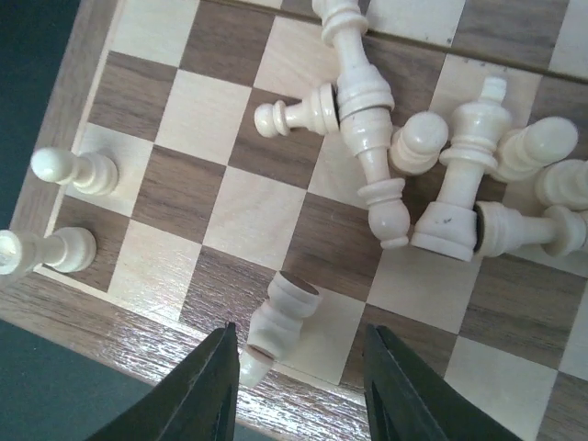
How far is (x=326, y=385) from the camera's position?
0.397 feet

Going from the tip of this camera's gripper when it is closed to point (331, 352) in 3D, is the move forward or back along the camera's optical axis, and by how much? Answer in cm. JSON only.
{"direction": "forward", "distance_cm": 2.6}

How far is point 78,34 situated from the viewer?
0.143 meters

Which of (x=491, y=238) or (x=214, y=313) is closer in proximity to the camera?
(x=491, y=238)

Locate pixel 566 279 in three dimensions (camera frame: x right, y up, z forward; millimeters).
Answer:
(86, -18, 110)

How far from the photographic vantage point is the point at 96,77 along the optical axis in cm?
14.1

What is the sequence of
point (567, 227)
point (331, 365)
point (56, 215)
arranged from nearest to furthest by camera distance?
1. point (567, 227)
2. point (331, 365)
3. point (56, 215)

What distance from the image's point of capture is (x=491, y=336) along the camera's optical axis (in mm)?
113

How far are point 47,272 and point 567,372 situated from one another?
185 millimetres

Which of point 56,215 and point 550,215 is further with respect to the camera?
point 56,215

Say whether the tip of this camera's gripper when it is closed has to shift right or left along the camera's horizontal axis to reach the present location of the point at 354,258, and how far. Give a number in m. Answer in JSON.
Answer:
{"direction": "right", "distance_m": 0.019}

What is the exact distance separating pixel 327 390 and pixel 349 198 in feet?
0.213

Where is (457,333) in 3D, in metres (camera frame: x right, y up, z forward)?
(0.054, -0.036, 0.115)

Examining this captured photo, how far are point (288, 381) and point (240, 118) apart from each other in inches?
3.72

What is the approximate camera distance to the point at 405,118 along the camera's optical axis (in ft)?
0.394

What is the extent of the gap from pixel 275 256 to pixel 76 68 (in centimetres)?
11.0

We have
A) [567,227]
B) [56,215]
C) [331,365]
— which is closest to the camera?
[567,227]

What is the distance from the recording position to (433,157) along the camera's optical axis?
0.359 feet

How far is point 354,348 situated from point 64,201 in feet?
0.404

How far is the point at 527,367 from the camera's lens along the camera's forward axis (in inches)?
4.36

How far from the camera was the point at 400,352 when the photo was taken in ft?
0.244

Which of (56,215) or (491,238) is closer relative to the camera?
(491,238)

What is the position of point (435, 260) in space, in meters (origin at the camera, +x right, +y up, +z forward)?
(0.047, -0.013, 0.117)

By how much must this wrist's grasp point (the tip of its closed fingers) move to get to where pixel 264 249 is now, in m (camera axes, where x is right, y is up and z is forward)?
(-0.012, 0.024, 0.031)

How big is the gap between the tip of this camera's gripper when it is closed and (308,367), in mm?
32

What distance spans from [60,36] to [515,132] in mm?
203

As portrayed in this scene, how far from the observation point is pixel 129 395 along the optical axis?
158mm
